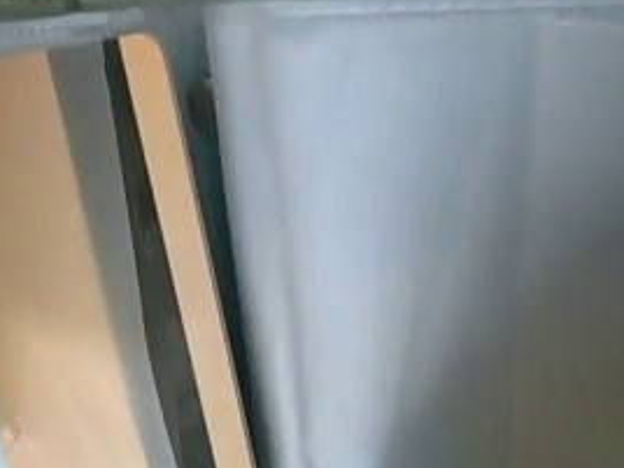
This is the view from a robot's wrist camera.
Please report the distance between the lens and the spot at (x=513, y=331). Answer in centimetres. 7.9 centimetres
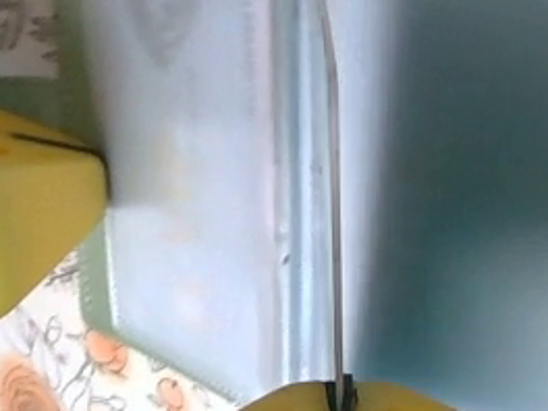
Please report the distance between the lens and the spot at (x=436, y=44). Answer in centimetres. 12.7 centimetres
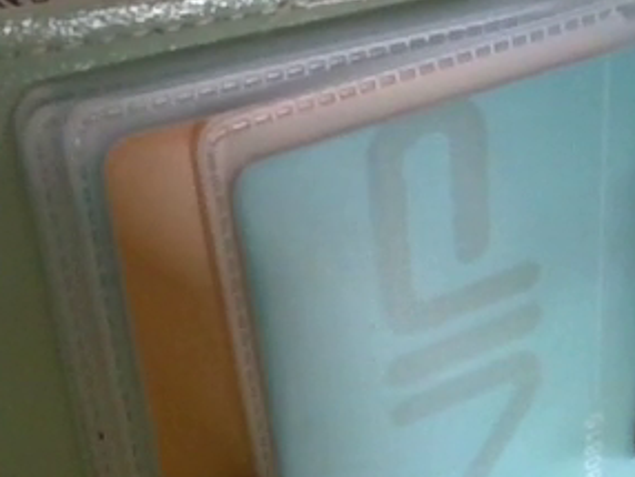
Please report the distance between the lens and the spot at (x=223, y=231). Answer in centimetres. 7.9 centimetres
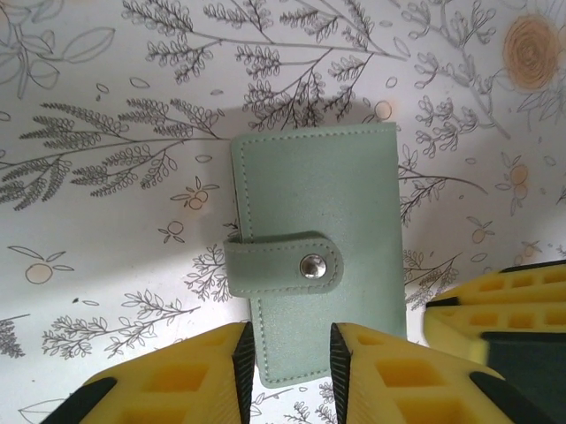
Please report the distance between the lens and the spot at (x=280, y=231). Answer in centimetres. 13.3 centimetres
